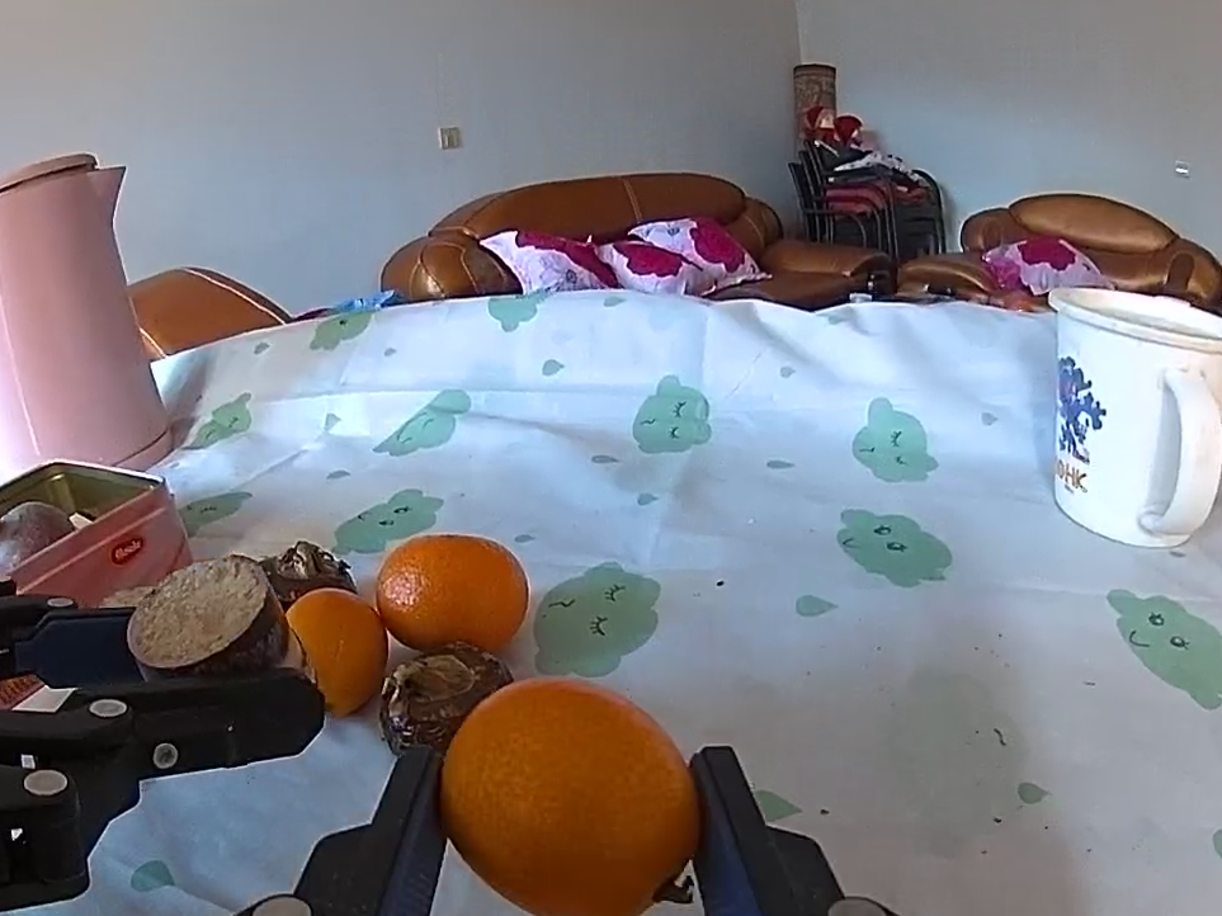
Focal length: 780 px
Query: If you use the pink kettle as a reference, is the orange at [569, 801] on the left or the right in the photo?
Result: Right
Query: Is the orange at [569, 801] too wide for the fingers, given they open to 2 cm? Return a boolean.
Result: True
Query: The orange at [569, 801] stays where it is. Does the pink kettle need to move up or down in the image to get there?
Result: Down
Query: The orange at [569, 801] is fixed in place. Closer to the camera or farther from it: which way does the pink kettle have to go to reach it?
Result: Closer
